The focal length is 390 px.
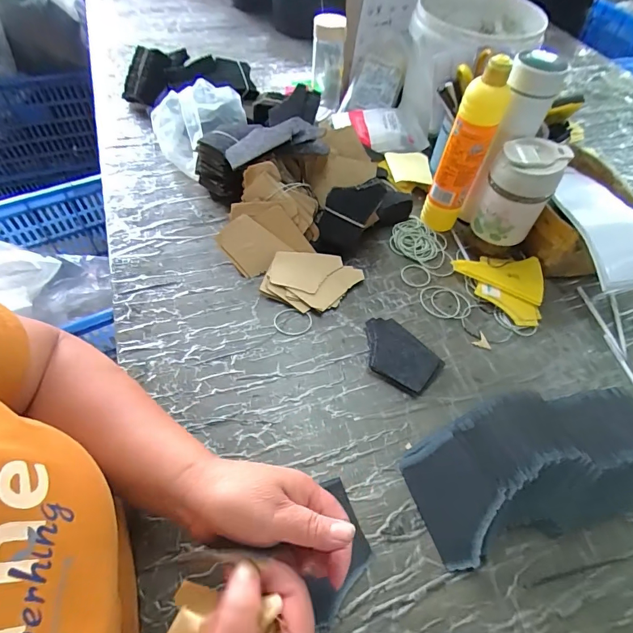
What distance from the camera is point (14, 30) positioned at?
42.08 inches

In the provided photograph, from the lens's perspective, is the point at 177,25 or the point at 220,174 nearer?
the point at 220,174

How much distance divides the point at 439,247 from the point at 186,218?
38.4 cm

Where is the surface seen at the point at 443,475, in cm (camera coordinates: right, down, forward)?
(12.5, 15.6, 38.6)

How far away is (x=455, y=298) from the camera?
0.54m

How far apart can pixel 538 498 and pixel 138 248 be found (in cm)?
55.3

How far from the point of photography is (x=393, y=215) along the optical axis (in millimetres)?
604

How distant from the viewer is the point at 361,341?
0.50 m

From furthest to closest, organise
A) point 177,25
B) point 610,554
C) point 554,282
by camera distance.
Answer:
point 177,25
point 554,282
point 610,554

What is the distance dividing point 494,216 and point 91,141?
1.32m

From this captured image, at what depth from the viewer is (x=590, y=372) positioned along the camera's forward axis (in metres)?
0.49

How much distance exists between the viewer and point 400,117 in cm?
75.3

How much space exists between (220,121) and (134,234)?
0.24 m

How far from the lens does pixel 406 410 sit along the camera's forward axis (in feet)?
1.46

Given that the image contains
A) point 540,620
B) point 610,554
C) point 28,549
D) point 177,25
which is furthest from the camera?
point 177,25

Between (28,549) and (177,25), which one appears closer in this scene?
(28,549)

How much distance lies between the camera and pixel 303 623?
242 mm

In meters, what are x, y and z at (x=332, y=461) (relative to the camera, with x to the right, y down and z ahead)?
(0.016, 0.149, 0.405)

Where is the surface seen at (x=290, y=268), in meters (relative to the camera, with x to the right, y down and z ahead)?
(-0.035, -0.064, 0.528)

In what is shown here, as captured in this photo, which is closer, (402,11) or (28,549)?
(28,549)

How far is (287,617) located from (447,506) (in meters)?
0.20

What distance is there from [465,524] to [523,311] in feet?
0.95

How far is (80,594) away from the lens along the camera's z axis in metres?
0.21
